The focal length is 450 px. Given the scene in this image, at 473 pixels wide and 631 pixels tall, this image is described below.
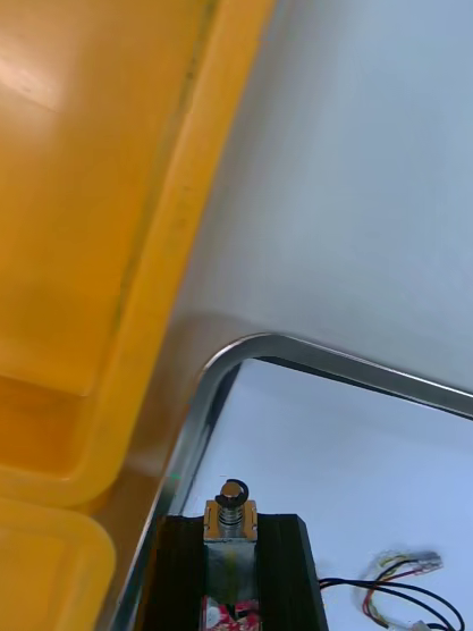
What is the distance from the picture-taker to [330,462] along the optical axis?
0.277 m

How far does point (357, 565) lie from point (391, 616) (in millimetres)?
60

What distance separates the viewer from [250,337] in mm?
223

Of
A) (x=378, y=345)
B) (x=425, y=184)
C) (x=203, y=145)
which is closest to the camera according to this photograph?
(x=203, y=145)

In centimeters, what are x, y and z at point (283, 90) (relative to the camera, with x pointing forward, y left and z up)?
(22.1, -2.3, 11.1)

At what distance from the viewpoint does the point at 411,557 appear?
0.308 m

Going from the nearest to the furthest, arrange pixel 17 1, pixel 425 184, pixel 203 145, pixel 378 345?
pixel 203 145 < pixel 17 1 < pixel 425 184 < pixel 378 345

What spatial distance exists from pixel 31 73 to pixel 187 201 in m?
0.109

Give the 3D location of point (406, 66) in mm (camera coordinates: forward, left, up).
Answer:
(226, -87, 127)

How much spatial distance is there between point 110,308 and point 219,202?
3.09 inches

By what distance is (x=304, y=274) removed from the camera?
245mm

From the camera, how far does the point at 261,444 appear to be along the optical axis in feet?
0.871

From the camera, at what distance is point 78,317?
9.13 inches

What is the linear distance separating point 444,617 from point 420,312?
0.801 ft

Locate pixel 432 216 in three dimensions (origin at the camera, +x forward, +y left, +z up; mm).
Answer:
(248, -109, 55)

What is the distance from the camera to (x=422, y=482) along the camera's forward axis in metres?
0.292

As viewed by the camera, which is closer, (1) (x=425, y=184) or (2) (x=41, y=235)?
(2) (x=41, y=235)

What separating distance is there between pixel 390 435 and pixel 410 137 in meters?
0.175

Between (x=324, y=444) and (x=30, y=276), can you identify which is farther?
(x=324, y=444)

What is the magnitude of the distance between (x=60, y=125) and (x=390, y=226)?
176 mm

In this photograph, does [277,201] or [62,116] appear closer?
[62,116]

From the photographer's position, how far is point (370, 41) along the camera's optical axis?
0.724 ft

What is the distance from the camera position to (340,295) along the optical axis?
0.252 m
